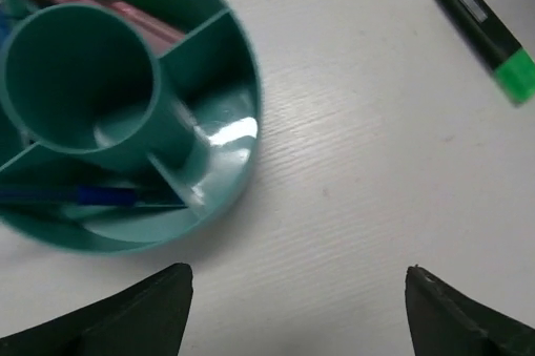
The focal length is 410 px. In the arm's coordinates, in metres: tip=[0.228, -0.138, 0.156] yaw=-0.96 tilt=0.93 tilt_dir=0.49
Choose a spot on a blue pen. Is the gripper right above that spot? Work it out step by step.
Blue pen: pixel (79, 193)
Going straight down, the gripper lands at: (273, 258)
Offset right in the picture ≈ -0.102 m
Offset up in the picture ≈ 0.035 m
Picture right, in the arm's axes = (cos(yaw), sin(yaw)) = (cos(-0.96), sin(-0.96)) = (0.574, -0.819)
Picture up, in the arm's axes = (-sin(yaw), cos(yaw)) = (0.819, 0.574)
Move = offset right · picture right + offset up · picture up = -0.102 · (0.574, -0.819) + 0.035 · (0.819, 0.574) = (-0.030, 0.104) m
Goal = tip + move = (0.228, -0.138) + (-0.030, 0.104) = (0.198, -0.034) m
Distance to move = √((-0.030)² + 0.104²) = 0.108 m
Lined up (within 0.02 m)? 0.108 ≥ 0.02, so no
